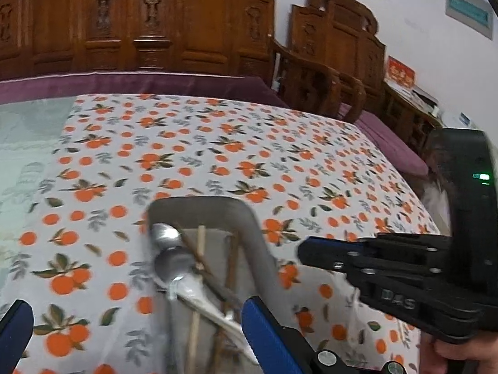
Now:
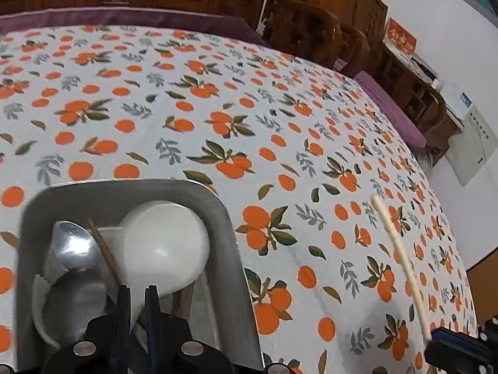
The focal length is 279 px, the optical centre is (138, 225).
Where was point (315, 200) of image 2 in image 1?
[313, 215]
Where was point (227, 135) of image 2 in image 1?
[251, 177]
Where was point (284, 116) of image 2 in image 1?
[291, 161]
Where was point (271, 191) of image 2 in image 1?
[282, 210]
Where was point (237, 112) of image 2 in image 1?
[257, 161]
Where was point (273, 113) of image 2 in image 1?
[283, 159]
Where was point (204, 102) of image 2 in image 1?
[235, 155]
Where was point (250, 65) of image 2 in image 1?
[266, 124]
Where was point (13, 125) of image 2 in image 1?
[107, 167]
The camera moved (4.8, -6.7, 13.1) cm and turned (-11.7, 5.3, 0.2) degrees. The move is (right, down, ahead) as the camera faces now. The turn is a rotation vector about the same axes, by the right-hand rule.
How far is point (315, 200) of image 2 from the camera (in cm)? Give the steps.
In image 1: (313, 215)
Lens distortion: too large to triangulate
Estimated depth ≈ 25.1 cm
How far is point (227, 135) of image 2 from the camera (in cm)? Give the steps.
In image 1: (251, 177)
Lens distortion: too large to triangulate
Estimated depth ≈ 28.5 cm
